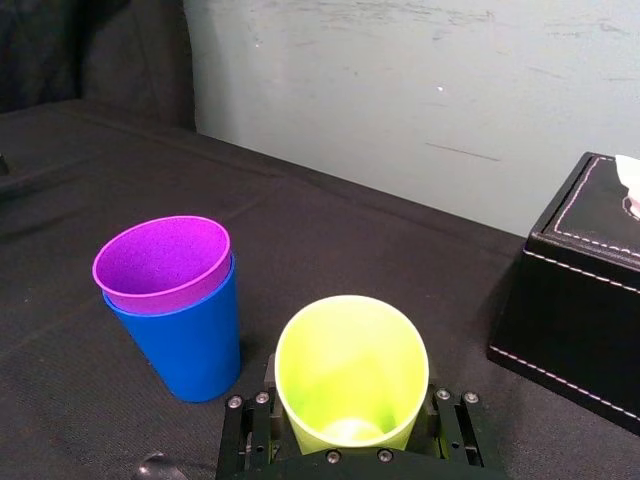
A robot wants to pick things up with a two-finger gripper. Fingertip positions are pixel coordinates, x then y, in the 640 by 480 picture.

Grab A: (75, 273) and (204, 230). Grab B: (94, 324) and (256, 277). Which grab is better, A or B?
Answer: B

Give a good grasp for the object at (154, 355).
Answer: [[91, 327], [255, 271]]

